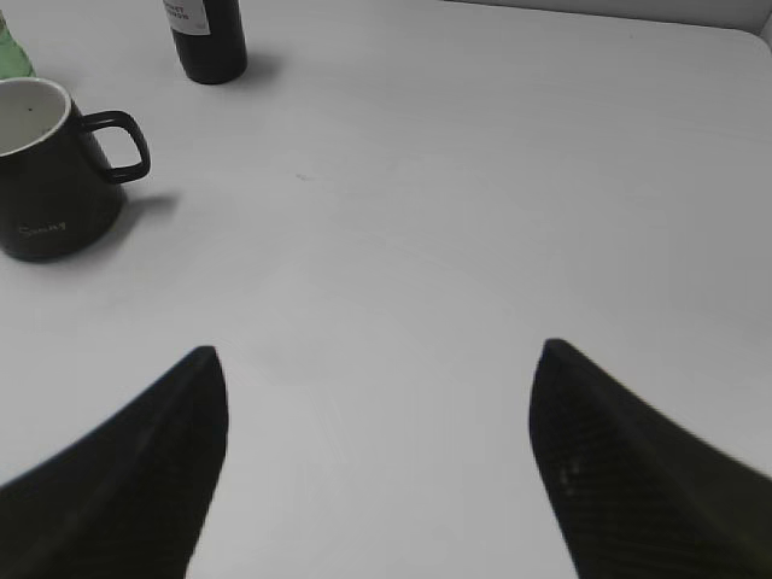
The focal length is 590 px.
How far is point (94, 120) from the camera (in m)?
0.377
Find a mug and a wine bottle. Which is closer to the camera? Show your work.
Mug: pixel (63, 198), depth ≈ 36.8 cm
Wine bottle: pixel (208, 30), depth ≈ 48.5 cm
Comparison: 36.8 < 48.5
Closer to the camera: mug
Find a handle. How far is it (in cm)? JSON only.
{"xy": [105, 120], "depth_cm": 38.0}
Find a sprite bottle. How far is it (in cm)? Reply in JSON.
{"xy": [15, 63], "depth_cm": 48.4}
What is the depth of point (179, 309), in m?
0.373
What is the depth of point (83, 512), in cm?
6.7
